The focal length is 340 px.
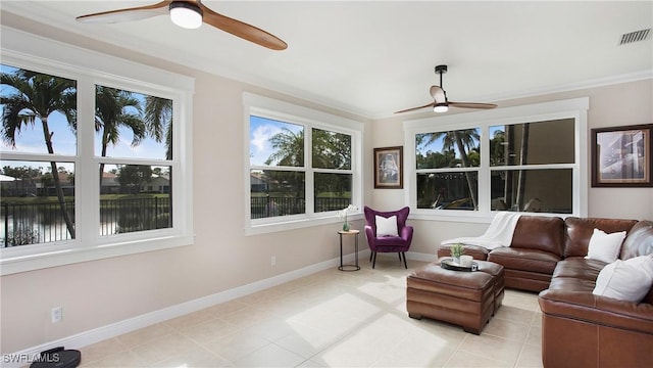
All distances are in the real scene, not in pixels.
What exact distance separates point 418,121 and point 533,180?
6.63 feet

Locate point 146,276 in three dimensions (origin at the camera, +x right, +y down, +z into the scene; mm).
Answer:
(-1724, 884, 3254)

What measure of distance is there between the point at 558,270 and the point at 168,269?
3.99m

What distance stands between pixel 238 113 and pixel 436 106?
2.37 meters

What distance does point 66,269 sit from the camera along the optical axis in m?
2.78

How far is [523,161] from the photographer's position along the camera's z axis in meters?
5.17

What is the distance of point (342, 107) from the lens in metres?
5.77

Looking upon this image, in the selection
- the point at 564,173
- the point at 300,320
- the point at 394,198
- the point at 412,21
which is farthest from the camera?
the point at 394,198

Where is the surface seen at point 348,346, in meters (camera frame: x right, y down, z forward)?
(0.18, 1.35, 2.83)

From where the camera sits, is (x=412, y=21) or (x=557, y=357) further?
(x=412, y=21)

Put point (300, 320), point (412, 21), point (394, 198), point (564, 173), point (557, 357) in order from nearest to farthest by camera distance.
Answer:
1. point (557, 357)
2. point (412, 21)
3. point (300, 320)
4. point (564, 173)
5. point (394, 198)

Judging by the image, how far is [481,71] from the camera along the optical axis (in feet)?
13.4

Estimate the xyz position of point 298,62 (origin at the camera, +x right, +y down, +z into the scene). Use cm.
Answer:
(-31, -134, 378)

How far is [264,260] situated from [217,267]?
27.2 inches

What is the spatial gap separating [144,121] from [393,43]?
2577 mm

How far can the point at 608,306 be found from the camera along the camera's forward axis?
7.20ft

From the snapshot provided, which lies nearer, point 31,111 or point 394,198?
point 31,111

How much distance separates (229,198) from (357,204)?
9.50 ft

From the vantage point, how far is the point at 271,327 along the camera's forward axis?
318 cm

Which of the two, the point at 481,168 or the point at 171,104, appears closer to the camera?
the point at 171,104

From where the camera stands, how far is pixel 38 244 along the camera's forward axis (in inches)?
108

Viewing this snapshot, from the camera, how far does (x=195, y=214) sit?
3.65 meters

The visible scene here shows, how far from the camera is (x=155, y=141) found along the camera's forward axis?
11.4ft
